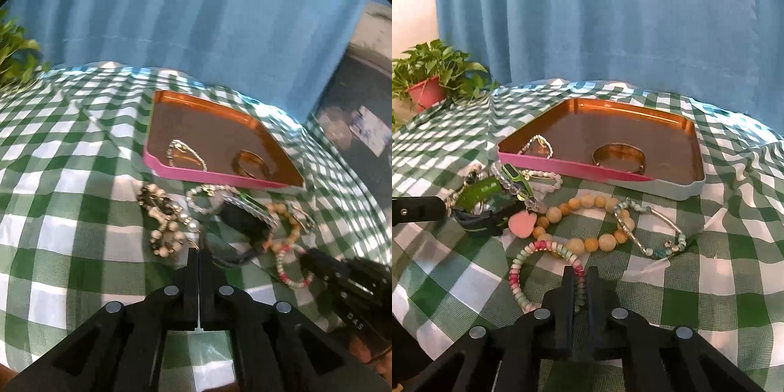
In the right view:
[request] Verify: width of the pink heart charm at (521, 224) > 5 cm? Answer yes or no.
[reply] No.
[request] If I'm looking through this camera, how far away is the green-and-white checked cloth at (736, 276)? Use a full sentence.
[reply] The depth at the green-and-white checked cloth at (736, 276) is 12.0 cm.
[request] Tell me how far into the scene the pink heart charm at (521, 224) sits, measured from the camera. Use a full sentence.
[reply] The camera sees the pink heart charm at (521, 224) at a depth of 15.0 cm.
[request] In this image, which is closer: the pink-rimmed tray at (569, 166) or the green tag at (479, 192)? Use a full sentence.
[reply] Comparing the pink-rimmed tray at (569, 166) and the green tag at (479, 192), the smaller distance from the camera belongs to the green tag.
